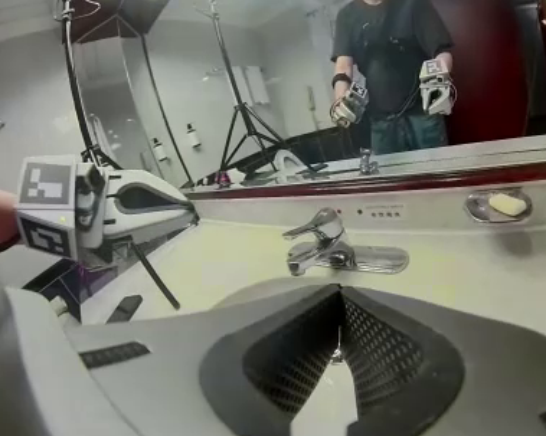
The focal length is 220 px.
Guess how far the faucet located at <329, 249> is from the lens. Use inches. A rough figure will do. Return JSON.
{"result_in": 15}

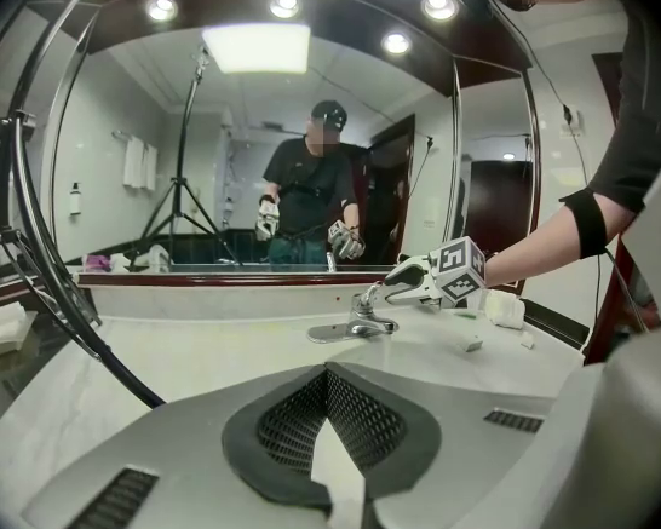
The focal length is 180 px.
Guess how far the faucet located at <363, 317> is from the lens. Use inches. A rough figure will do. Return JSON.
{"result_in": 17}

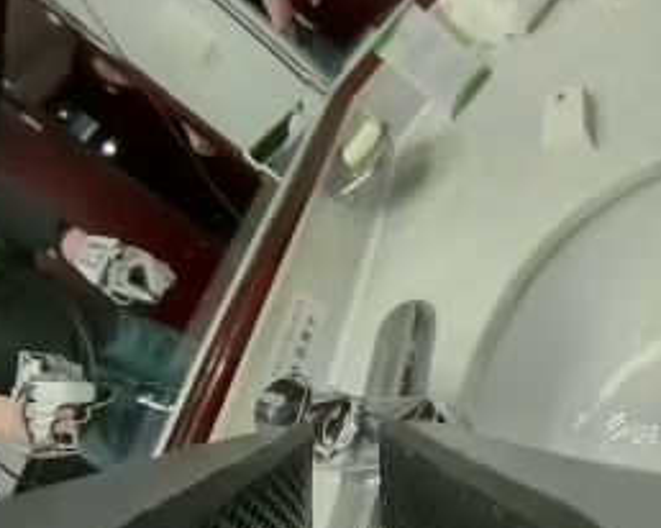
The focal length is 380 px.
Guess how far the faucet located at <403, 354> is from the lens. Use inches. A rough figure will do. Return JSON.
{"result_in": 13}

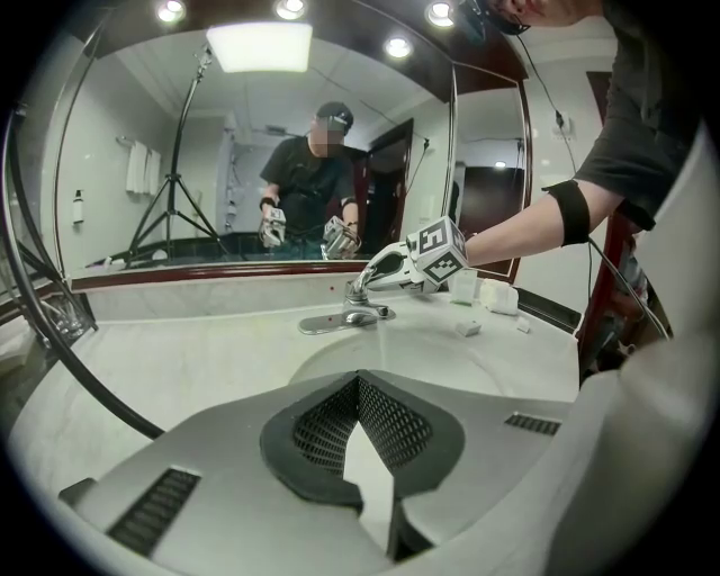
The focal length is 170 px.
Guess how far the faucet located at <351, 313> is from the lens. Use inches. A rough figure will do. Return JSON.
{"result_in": 15}

